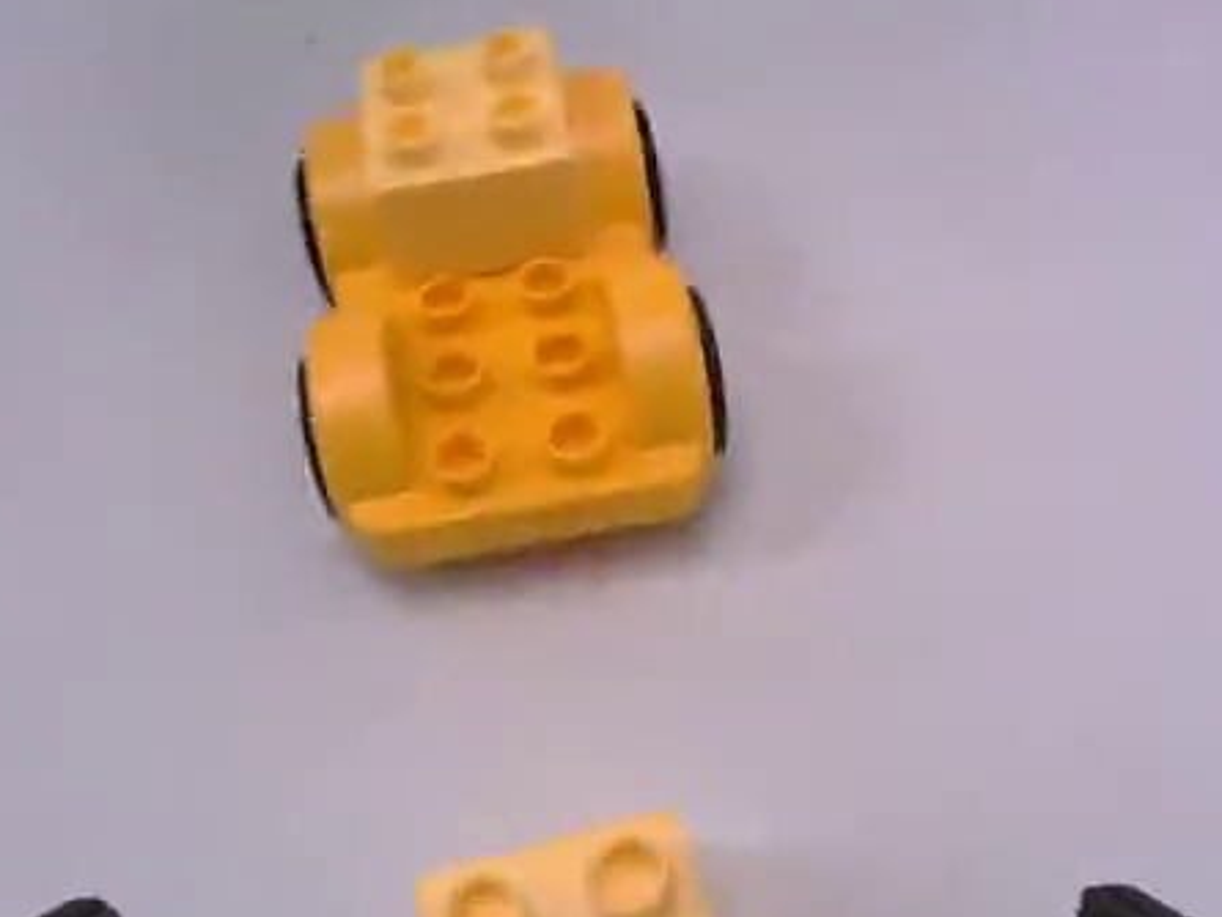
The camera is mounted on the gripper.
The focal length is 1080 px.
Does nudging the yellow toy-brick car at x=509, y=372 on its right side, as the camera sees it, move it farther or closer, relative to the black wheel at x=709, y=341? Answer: farther
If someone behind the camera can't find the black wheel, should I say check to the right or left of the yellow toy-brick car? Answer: right
